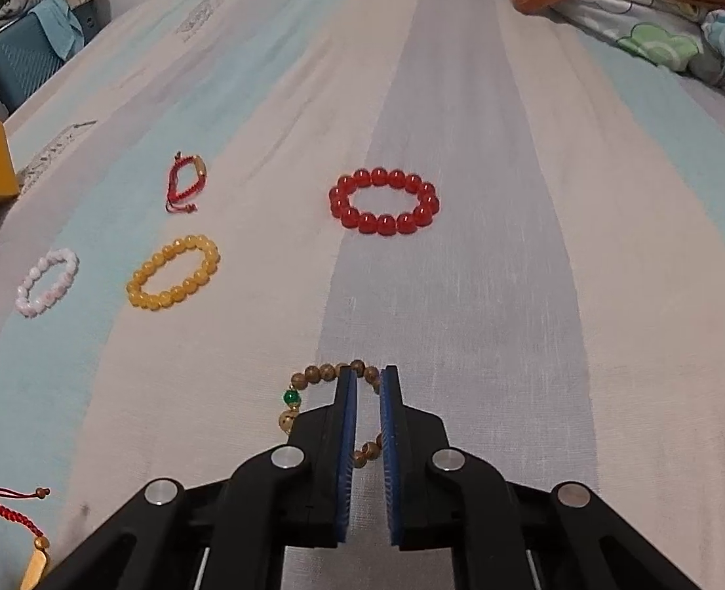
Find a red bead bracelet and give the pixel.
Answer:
(385, 201)

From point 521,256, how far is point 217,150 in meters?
0.300

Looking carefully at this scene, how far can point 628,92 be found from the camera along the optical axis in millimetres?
388

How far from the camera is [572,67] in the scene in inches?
17.02

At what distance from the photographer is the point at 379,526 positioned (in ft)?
0.538

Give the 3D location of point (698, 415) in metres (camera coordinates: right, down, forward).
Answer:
(0.188, 0.070, 0.162)

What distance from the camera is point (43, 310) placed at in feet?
0.860

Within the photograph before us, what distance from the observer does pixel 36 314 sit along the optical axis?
0.260 metres

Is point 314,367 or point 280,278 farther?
point 280,278

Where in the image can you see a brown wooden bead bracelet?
[327, 375]

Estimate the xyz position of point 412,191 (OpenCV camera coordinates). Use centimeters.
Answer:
(3.7, -7.5, 28.9)

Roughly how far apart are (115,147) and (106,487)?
419mm

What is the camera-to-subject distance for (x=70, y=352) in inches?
9.35

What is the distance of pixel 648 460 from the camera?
0.157 metres

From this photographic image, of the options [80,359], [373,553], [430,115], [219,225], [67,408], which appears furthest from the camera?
[430,115]

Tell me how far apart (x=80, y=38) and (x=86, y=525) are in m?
1.406

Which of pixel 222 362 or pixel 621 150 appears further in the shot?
pixel 621 150

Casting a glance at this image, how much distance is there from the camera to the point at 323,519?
6.8cm

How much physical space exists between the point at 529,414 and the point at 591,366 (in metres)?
0.046
